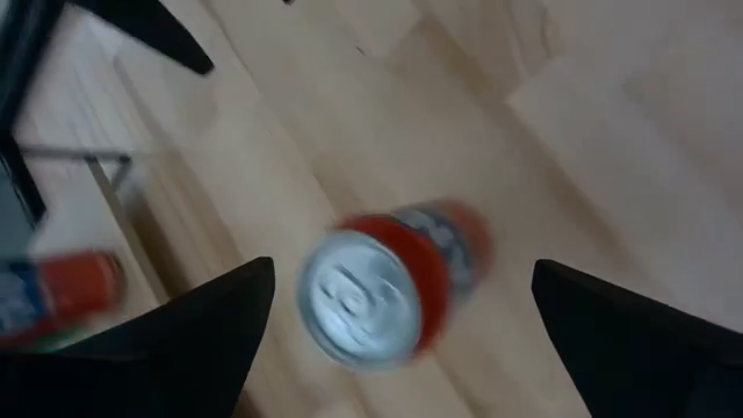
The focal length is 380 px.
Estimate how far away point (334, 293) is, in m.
0.148
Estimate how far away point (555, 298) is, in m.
0.096
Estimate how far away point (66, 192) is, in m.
0.394
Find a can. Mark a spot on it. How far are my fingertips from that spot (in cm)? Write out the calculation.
Where the fingertips would meet: at (408, 278), depth ≈ 11.0 cm
Can: at (398, 262), depth ≈ 13.5 cm
Forward = object depth - fingertip depth = 13.5 - 11.0 = 2.5 cm
Right of the fingertips ≈ -0.1 cm
Down from the fingertips ≈ -0.1 cm
Straight-line distance = √(forward² + right² + down²) = √(2.5² + (-0.1)² + (-0.1)²) = 2.5 cm
